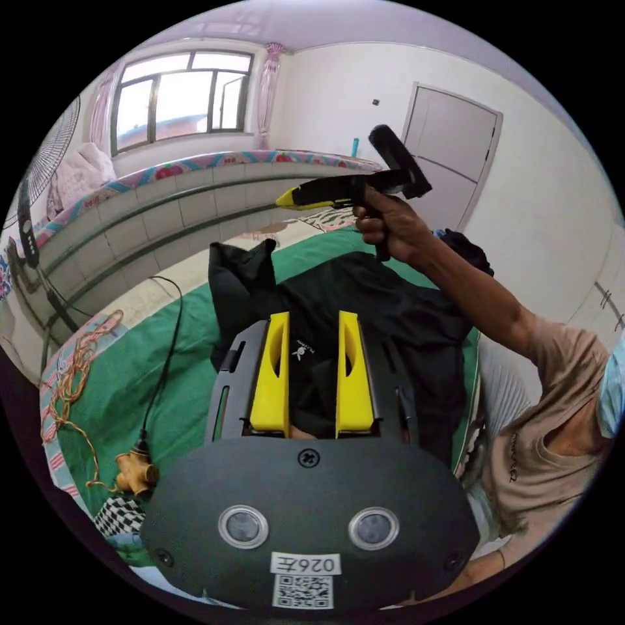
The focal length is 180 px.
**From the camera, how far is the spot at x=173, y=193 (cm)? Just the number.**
64.6

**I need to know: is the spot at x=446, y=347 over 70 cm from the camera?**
No

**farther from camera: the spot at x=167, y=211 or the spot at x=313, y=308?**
spot at x=167, y=211

